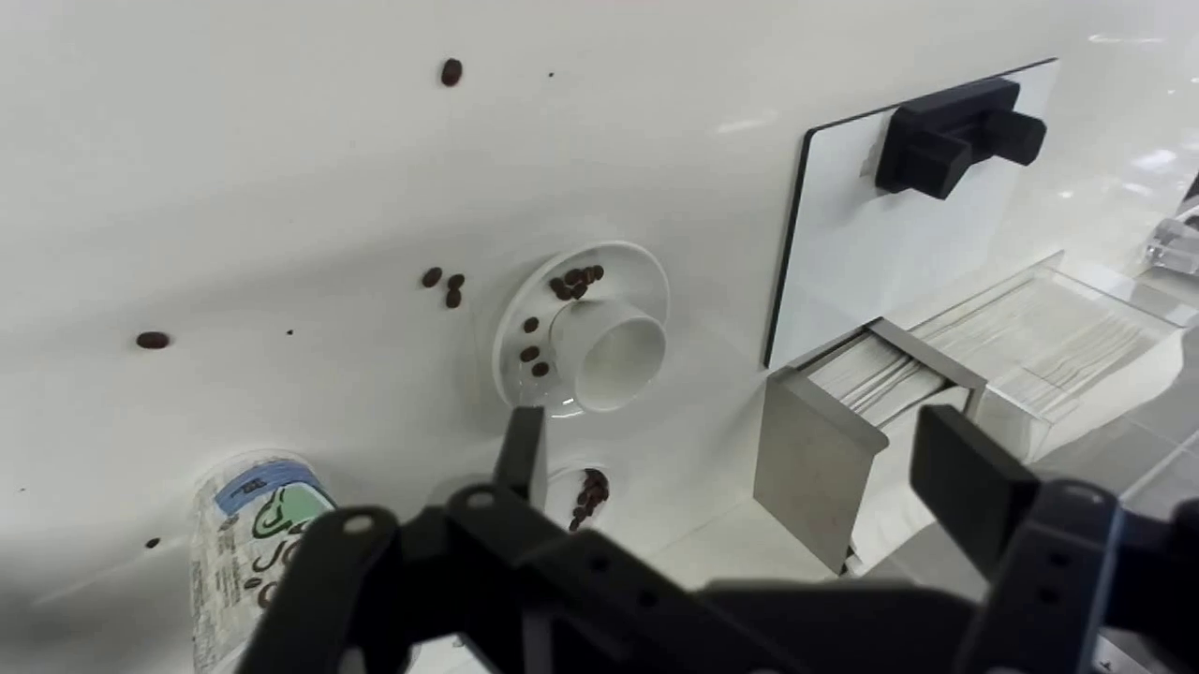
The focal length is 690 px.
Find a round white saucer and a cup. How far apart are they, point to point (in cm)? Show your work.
Round white saucer: at (634, 277), depth ≈ 42.1 cm
Cup: at (605, 338), depth ≈ 40.6 cm
Gap in the image plane ≈ 4.1 cm
Depth gap = 42.1 - 40.6 = 1.5 cm
Distance = √(gap in the image plane² + depth gap²) = √(4.1² + 1.5²) = 4.4 cm
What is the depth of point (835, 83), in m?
0.43
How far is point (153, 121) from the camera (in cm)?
24.4
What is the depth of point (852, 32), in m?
0.41
